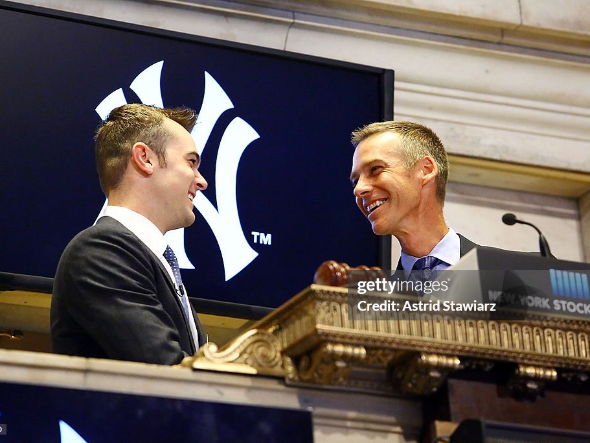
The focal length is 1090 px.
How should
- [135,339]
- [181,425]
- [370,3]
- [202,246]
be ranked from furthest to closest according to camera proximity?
1. [370,3]
2. [202,246]
3. [135,339]
4. [181,425]

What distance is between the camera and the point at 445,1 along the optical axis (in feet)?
18.8

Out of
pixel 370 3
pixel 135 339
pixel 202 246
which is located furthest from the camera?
pixel 370 3

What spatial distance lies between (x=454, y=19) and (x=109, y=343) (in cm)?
383

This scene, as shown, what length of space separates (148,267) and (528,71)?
12.3 feet

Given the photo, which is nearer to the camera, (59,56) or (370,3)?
(59,56)

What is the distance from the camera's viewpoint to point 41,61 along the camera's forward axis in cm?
455

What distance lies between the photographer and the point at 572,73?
597 cm

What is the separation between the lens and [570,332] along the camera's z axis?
1989 millimetres

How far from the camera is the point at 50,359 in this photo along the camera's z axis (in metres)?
1.81

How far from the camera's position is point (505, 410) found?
75.0 inches

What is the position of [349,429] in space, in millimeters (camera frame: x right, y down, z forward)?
(93, 357, 1878)

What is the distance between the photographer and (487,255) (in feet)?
6.73

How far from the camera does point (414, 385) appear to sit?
1905 millimetres

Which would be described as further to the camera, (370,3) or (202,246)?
(370,3)

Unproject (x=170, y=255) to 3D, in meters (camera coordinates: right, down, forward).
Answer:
(-0.36, 0.10, 3.16)

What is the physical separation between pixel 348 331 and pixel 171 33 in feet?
10.7

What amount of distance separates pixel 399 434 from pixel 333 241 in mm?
3027

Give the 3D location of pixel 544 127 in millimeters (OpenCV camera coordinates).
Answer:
(1343, -505, 5890)

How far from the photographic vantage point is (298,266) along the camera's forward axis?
15.7 feet

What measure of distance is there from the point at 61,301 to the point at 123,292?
0.24 metres

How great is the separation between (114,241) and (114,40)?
2.29 m

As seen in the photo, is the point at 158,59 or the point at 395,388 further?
the point at 158,59
